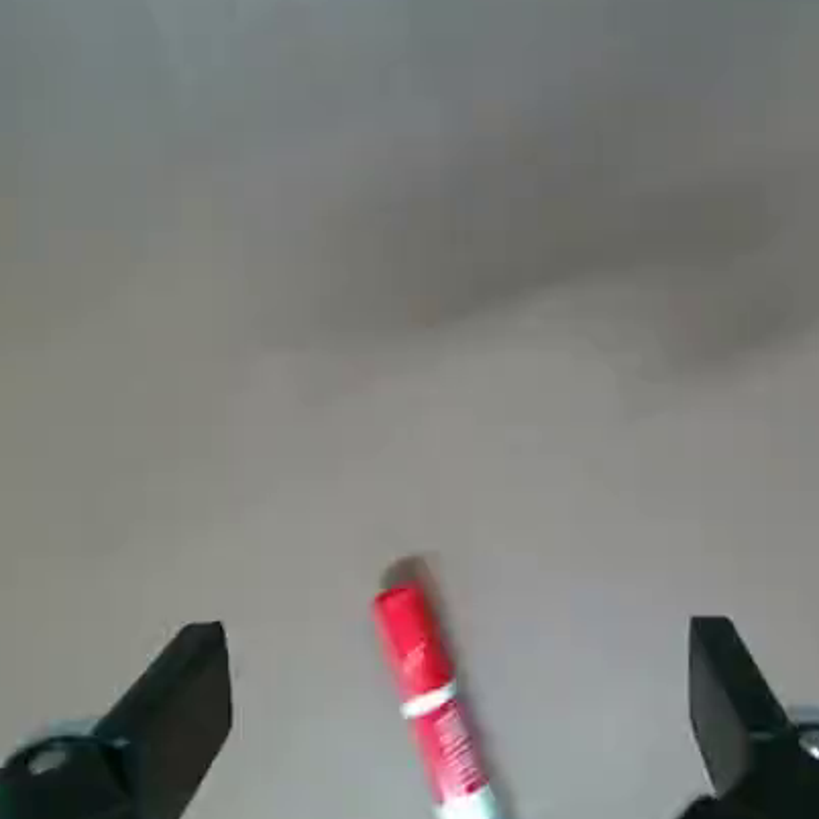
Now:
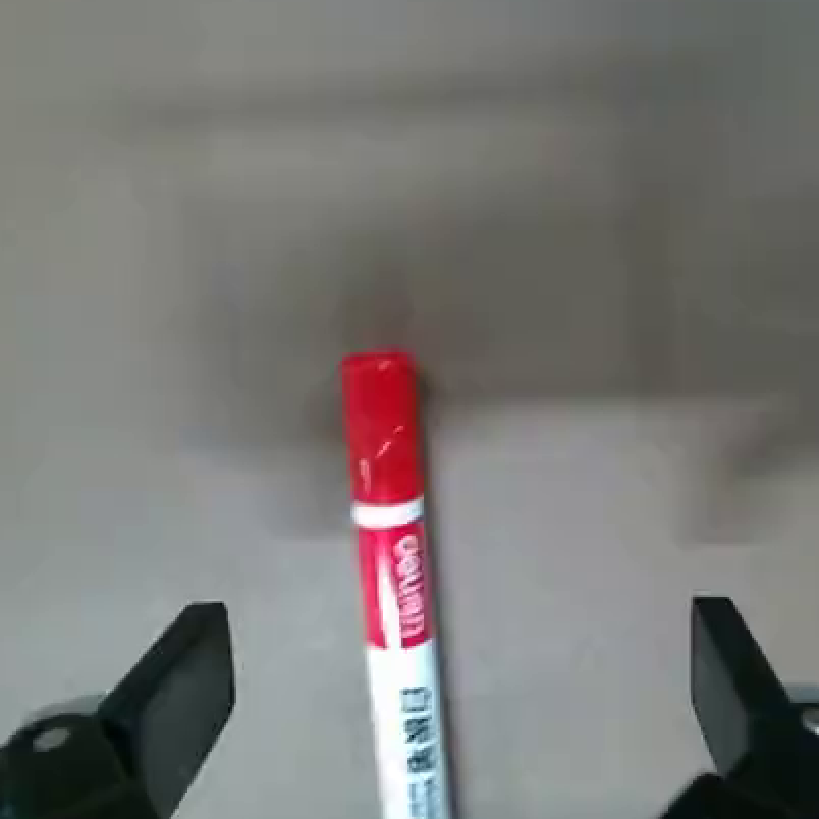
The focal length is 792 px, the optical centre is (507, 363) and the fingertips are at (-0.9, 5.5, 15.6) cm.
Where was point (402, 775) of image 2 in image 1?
out of view
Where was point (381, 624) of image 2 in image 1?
[442, 786]
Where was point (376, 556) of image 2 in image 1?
[427, 736]
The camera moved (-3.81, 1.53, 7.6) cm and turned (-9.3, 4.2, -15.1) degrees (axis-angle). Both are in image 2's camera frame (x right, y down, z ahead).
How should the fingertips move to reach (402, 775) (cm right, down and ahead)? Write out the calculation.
Match in image 1: out of view, so can't triangulate
Estimated depth ≈ 17.5 cm
Right of the camera = (x - centre x) * depth / focal length = (402 - 507) * 17.5 / 792 = -2.3 cm
Down from the camera = (y - centre y) * depth / focal length = (775 - 363) * 17.5 / 792 = 9.1 cm
Offset = (right, down, depth) - fingertips = (-2.3, 9.1, 17.5) - (-0.9, 5.5, 15.6) = (-1.4, 3.6, 1.9) cm
Between the fingers? no
